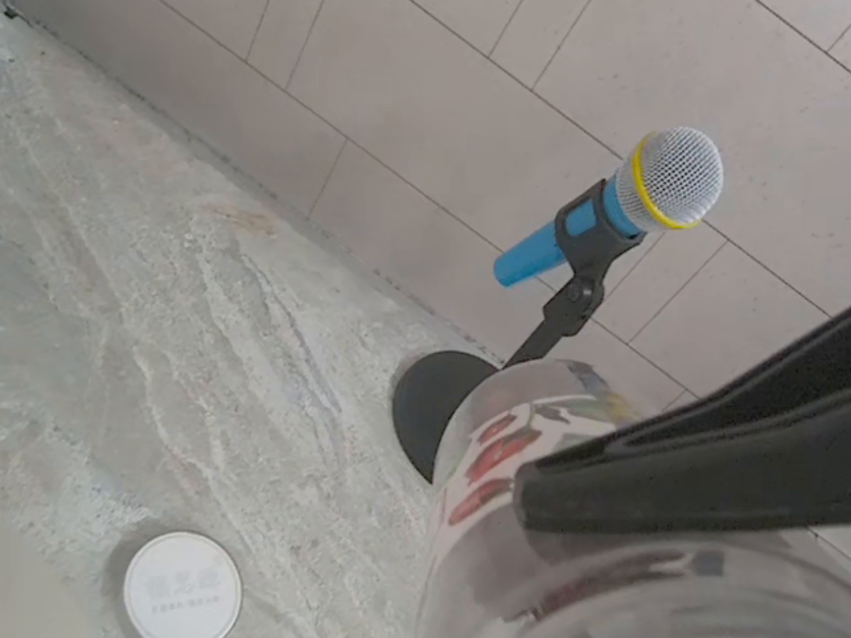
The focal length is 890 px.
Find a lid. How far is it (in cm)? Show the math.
Location: (180, 579)
Endpoints: (123, 593), (241, 593)
Span in pixels = 241 − 123 = 118 px
True span ≈ 6.2 cm
Distance from the camera = focal length × true span / span in pixels = 890 × 6.2 / 118 = 46.8 cm
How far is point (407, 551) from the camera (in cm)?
56.2
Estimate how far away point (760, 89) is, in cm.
56.8
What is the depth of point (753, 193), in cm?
60.8
